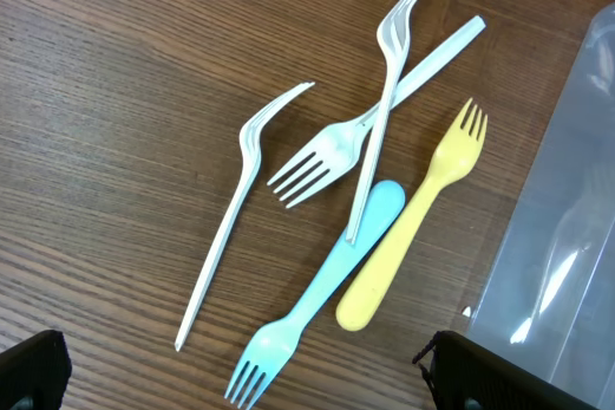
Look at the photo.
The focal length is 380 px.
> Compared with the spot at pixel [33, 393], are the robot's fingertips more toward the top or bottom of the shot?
top
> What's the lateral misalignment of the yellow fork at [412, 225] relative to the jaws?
right: 9.7 cm
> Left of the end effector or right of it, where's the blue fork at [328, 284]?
right
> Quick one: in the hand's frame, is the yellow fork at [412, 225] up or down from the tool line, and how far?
down: 3.5 cm
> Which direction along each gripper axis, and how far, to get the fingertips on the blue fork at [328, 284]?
right: 4.5 cm, down: 6.2 cm, forward: 11.1 cm
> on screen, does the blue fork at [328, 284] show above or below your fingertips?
above
